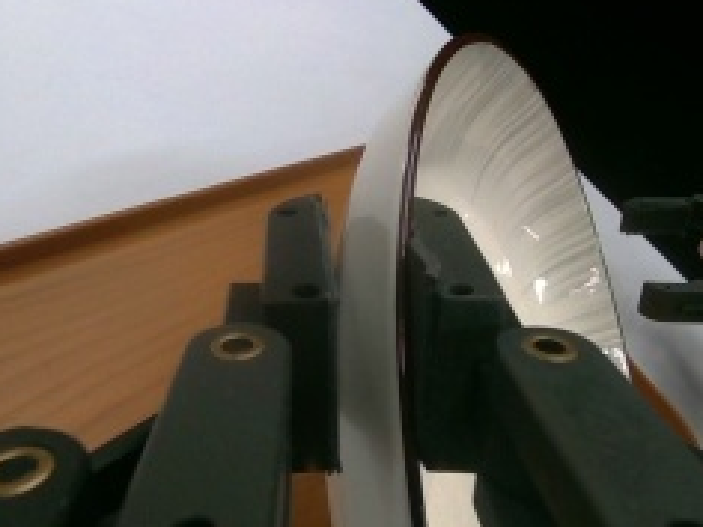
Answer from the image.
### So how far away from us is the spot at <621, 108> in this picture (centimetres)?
109.8 cm

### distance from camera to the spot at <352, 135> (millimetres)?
414 mm

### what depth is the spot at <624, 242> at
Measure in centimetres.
55.2 cm

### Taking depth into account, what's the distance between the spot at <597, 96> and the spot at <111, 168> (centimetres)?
100.1 cm

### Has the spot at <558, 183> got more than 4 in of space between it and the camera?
Yes

